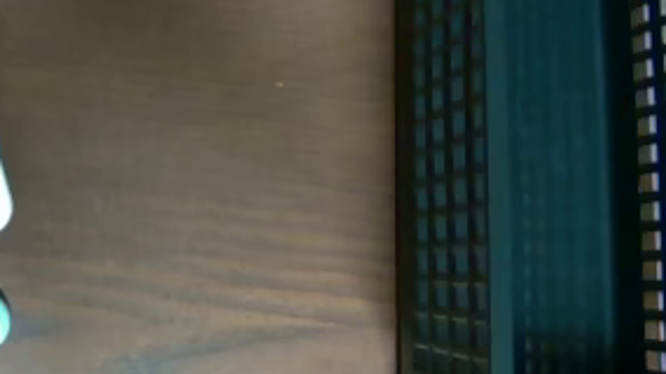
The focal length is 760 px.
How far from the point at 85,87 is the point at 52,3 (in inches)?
1.41

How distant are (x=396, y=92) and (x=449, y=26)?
4.8 centimetres

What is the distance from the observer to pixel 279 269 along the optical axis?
0.998 feet

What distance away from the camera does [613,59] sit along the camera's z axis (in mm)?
367

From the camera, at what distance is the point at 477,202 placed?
10.30 inches

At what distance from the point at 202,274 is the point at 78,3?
0.117 metres

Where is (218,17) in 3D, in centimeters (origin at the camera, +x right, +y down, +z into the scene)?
(-4.7, -6.9, 30.6)

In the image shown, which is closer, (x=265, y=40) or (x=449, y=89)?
(x=449, y=89)

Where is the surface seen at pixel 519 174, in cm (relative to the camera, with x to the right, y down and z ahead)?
(7.8, -0.6, 34.9)

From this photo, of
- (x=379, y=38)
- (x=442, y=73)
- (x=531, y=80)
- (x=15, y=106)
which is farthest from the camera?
(x=531, y=80)

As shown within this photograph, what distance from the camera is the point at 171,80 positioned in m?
0.295

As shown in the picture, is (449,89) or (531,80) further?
(531,80)

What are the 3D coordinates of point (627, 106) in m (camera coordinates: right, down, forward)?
(0.124, -0.035, 0.359)

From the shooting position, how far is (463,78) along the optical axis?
0.279m

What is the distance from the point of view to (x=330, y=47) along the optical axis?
325mm

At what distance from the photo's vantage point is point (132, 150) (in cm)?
28.6

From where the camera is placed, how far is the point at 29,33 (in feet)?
0.900

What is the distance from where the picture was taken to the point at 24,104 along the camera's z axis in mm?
271

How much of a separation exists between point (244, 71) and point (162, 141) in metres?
0.045

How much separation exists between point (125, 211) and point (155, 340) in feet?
0.164

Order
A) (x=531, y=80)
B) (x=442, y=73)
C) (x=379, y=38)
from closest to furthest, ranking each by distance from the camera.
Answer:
(x=442, y=73) < (x=379, y=38) < (x=531, y=80)

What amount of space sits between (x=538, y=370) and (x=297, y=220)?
0.397 ft
